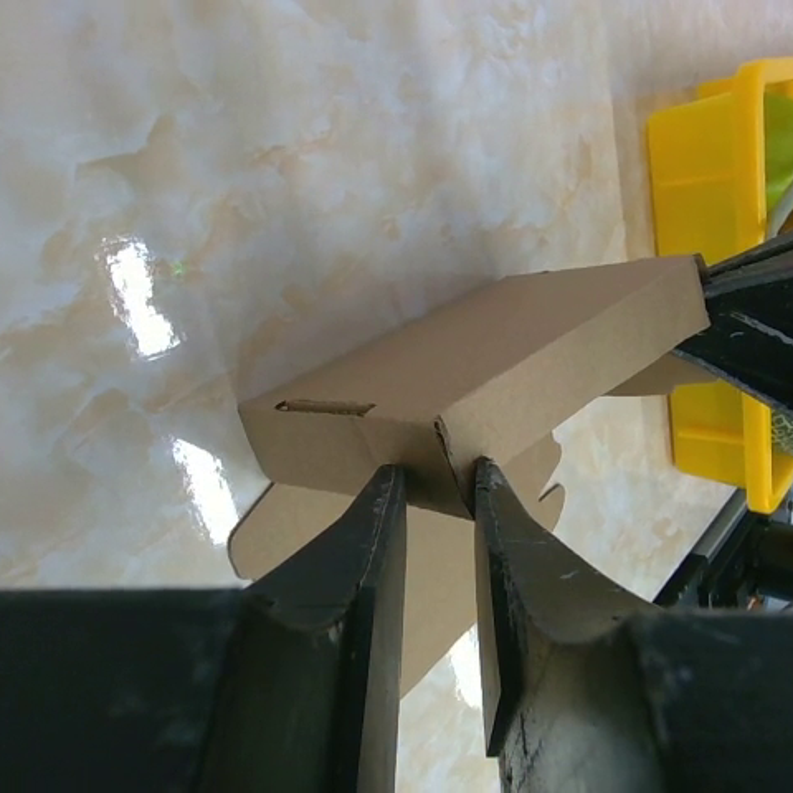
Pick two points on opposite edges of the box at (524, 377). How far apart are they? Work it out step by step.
Physical span: about 13.7 cm
Edges: (300, 486), (700, 293)
Span in the image = sqrt((700 - 300)^2 + (486 - 293)^2) = 444 px
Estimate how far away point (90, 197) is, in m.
0.152
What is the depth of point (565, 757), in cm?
4.9
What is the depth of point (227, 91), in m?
0.174
